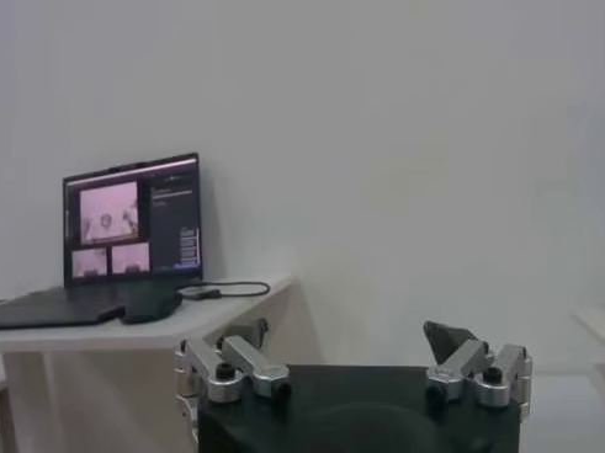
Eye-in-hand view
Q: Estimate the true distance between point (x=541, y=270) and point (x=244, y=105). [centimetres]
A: 61.7
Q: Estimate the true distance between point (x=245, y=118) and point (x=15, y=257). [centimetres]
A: 69.9
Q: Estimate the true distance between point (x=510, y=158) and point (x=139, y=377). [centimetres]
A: 87.5
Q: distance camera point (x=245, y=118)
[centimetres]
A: 80.9
